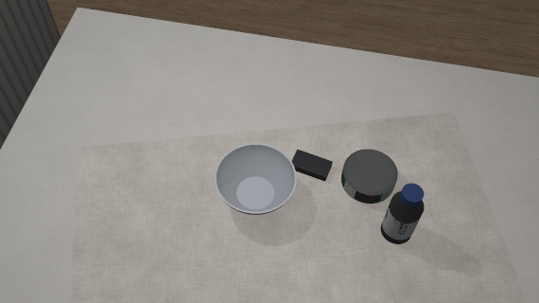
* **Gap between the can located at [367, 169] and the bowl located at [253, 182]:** 0.081 m
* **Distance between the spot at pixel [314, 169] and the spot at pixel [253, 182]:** 0.100 m
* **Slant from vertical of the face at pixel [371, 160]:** 90 degrees
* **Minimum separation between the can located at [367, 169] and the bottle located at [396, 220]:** 0.027 m
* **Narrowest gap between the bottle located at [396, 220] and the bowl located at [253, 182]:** 0.138 m
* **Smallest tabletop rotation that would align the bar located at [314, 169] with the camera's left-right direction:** 22 degrees
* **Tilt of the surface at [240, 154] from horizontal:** 64 degrees
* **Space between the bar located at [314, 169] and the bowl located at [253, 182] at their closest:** 0.030 m
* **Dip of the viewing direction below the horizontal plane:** 56 degrees
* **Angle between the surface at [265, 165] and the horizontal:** 53 degrees
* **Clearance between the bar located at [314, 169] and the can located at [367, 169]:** 0.020 m
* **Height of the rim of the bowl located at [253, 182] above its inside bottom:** 0.047 m
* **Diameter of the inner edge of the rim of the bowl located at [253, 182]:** 0.119 m
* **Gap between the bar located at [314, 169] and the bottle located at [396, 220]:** 0.111 m
